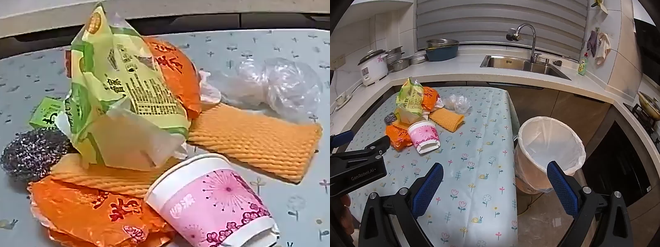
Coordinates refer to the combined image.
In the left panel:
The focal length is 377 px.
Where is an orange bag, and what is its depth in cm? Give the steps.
Position in the image: (96, 218)
Endpoints: (31, 210), (168, 243)
Span in the image = √((168 − 31)² + (243 − 210)²) = 141 px
Real span ≈ 11.9 cm
Depth = focal length × real span ÷ span in the image = 377 × 11.9 ÷ 141 = 31.8 cm
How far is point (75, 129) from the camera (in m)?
0.311
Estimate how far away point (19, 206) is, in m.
0.358
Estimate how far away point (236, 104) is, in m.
0.419
